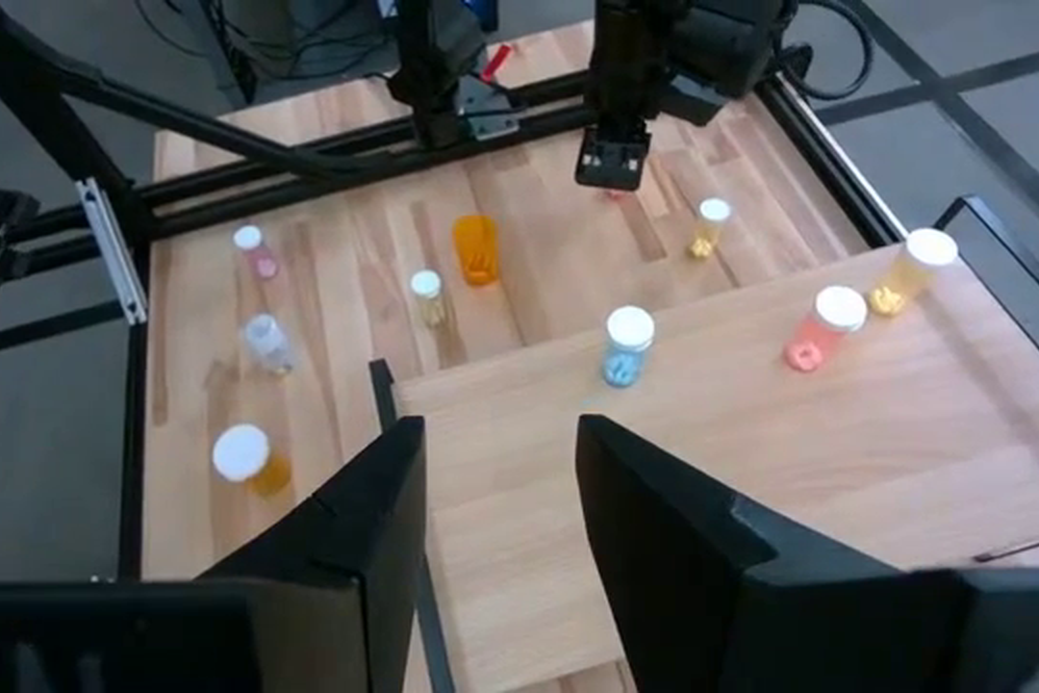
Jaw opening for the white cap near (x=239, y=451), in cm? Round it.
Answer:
5 cm
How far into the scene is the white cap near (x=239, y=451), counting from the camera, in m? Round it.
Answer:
0.51 m
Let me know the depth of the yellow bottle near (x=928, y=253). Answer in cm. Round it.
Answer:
36 cm
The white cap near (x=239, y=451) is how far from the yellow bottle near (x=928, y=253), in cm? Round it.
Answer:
49 cm
